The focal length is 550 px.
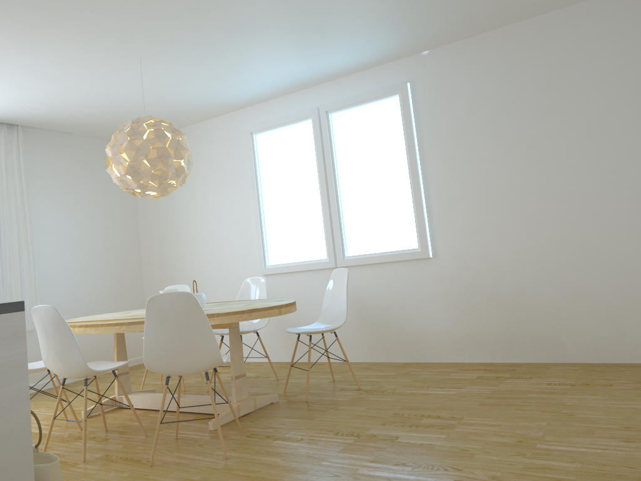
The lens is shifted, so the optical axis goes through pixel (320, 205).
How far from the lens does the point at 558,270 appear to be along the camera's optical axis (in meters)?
4.27

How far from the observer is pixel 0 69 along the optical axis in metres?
4.25

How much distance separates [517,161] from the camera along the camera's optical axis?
445cm

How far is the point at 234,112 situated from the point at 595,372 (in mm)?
4238

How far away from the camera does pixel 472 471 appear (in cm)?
240

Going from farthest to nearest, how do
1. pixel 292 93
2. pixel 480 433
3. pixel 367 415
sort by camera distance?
pixel 292 93 > pixel 367 415 > pixel 480 433

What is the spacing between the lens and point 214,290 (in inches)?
244

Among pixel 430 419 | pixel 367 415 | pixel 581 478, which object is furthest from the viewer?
pixel 367 415

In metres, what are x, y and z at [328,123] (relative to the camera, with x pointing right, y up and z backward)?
(0.08, 0.80, -5.39)

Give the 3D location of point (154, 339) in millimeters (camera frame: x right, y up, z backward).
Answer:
(-897, -724, -2989)

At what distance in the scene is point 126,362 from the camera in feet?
11.5

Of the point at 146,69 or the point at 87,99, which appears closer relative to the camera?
the point at 146,69

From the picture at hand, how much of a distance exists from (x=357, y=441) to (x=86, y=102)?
13.1 ft

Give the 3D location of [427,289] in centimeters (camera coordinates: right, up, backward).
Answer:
(93, -73, -483)

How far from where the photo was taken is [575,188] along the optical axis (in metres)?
4.21

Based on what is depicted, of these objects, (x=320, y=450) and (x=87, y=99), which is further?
(x=87, y=99)

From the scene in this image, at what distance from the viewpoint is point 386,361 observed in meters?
5.03

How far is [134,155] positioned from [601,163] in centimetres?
342

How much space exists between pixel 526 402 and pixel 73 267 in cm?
484

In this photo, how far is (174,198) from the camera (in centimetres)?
657

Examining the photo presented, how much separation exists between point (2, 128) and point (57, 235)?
122cm

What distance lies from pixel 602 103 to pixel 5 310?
4040mm

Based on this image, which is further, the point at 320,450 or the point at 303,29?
the point at 303,29
